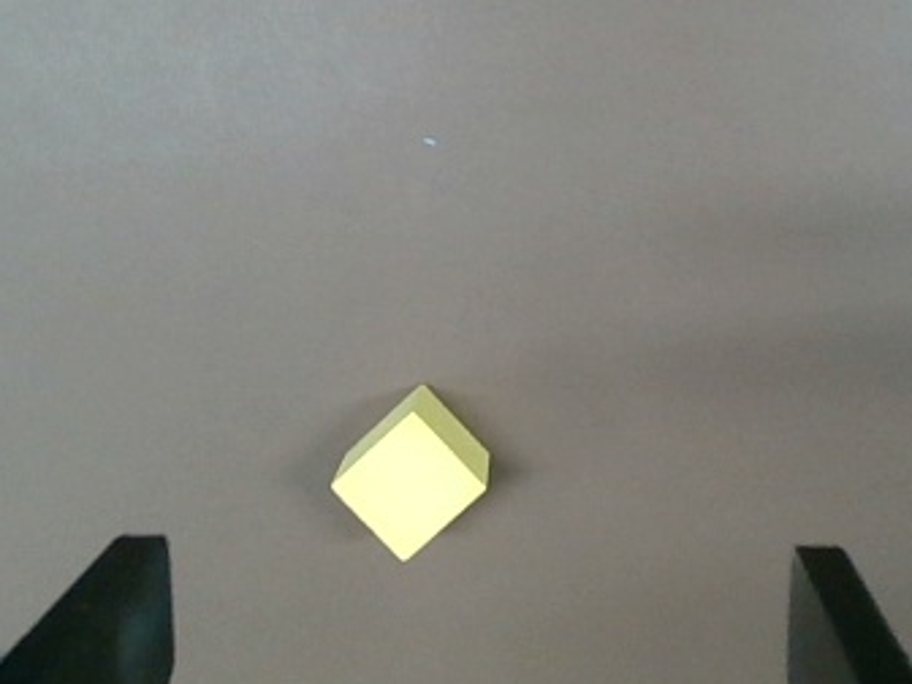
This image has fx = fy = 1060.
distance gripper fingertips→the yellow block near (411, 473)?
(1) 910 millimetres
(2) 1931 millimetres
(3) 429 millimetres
3

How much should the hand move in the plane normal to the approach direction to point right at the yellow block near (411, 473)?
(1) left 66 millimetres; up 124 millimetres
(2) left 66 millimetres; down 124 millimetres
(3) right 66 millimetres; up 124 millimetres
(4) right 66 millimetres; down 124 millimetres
2

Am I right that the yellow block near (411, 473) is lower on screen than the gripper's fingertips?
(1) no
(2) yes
1

